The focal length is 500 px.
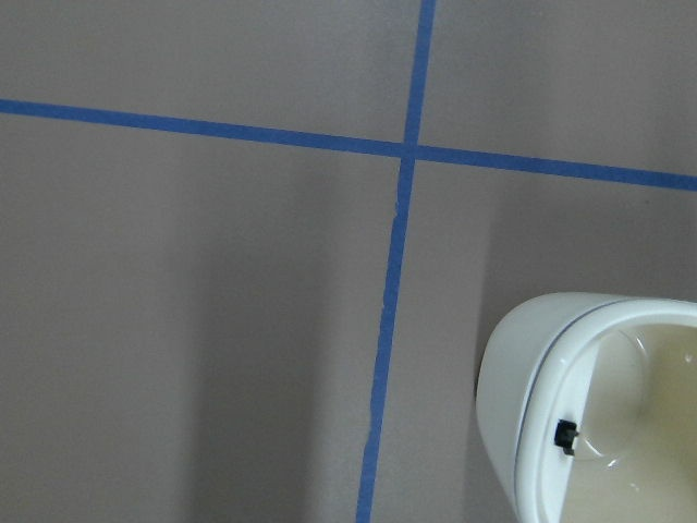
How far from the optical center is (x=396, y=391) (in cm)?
35.1

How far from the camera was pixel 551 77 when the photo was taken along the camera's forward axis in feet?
1.134

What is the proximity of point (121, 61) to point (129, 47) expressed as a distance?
0.038 feet

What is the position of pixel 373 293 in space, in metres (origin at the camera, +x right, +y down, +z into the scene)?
(0.016, 0.024, 0.352)

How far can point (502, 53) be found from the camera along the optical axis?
0.347 m

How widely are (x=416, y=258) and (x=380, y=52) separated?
0.146 meters

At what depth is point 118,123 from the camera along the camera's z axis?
362 millimetres

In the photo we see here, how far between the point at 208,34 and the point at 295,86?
0.073 meters

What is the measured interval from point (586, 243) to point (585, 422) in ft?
0.393

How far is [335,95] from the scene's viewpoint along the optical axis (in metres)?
0.354

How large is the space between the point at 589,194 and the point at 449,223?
0.319 ft

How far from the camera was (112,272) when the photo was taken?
0.362 metres

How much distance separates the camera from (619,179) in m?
0.343

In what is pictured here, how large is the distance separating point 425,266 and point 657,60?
0.692 ft

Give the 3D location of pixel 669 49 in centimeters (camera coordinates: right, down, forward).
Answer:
(21.8, -14.3, 34.1)

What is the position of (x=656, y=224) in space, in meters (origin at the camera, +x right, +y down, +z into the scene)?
(0.208, -0.024, 0.342)

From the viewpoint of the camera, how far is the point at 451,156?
34.9 centimetres

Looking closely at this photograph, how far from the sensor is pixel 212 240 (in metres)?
0.358
